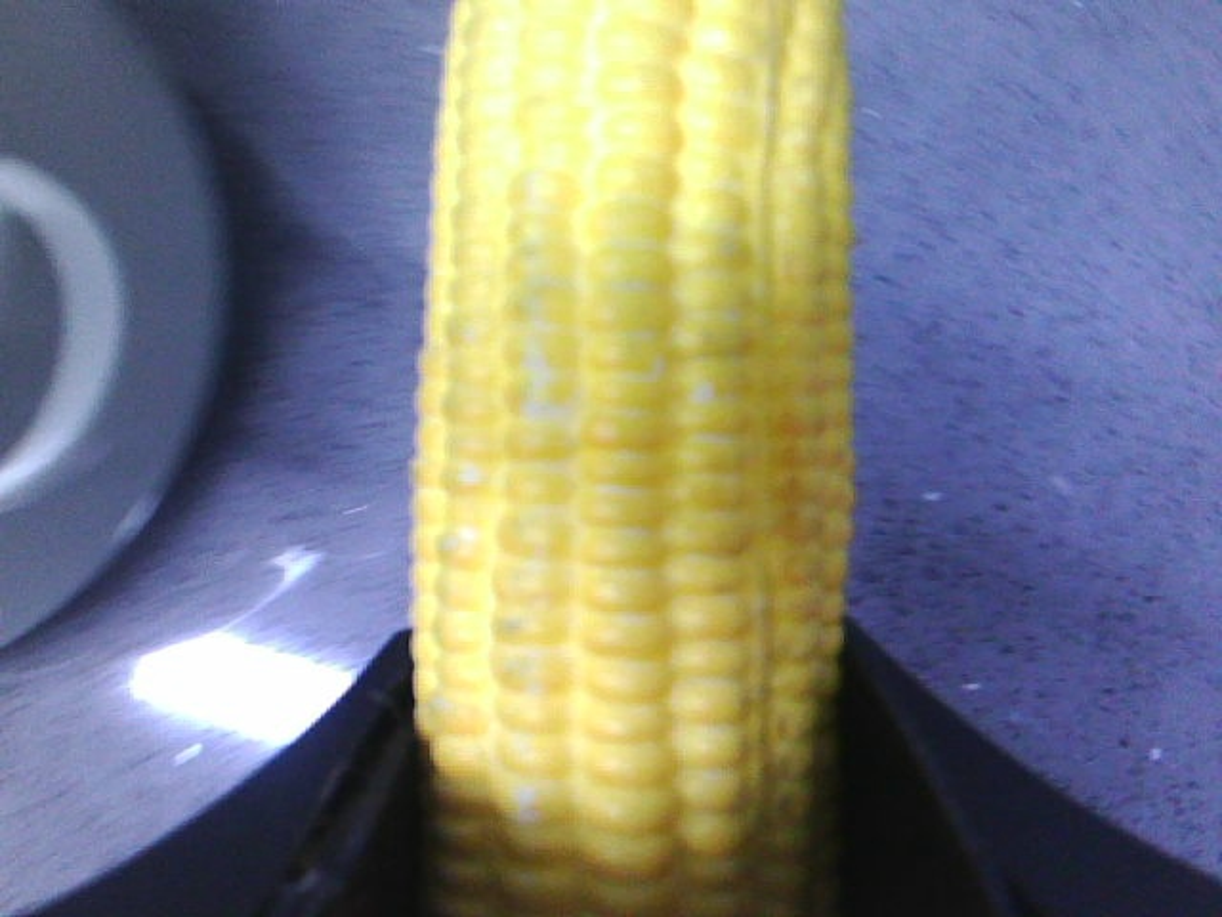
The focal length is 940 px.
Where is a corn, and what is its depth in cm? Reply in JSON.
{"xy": [638, 442], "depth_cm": 7.7}
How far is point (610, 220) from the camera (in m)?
0.078
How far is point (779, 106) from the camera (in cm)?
8.3
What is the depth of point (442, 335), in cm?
8.4
